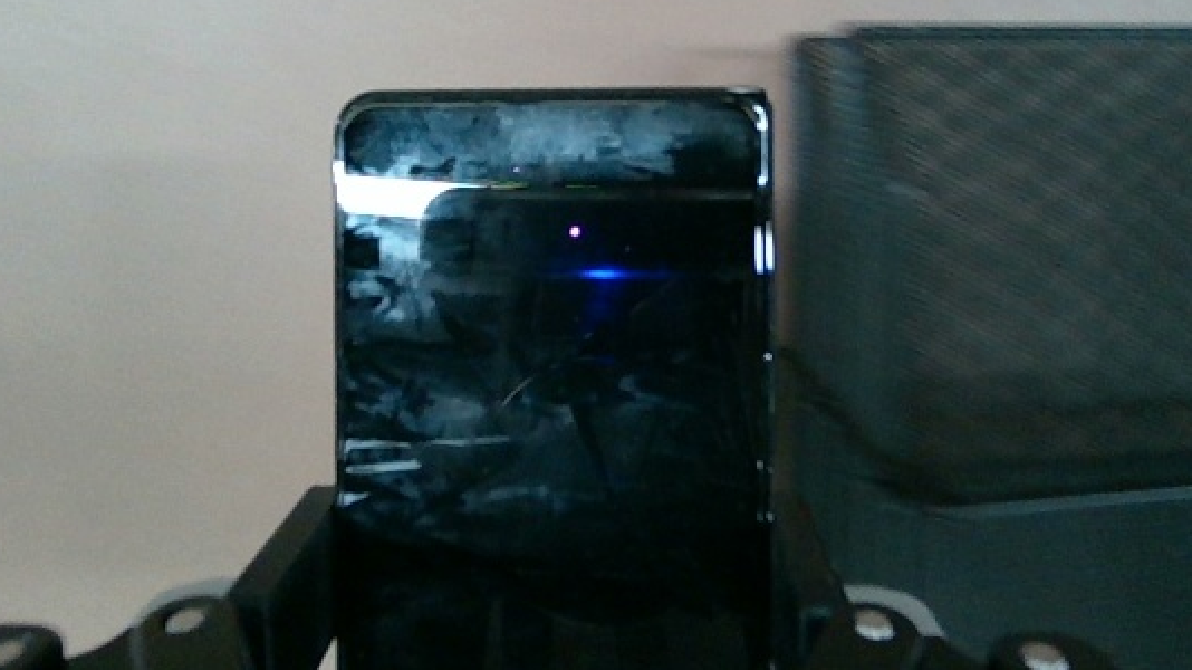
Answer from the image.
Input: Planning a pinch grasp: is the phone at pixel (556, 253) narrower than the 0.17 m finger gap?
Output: Yep
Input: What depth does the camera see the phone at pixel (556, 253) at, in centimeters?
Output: About 13.6 cm.
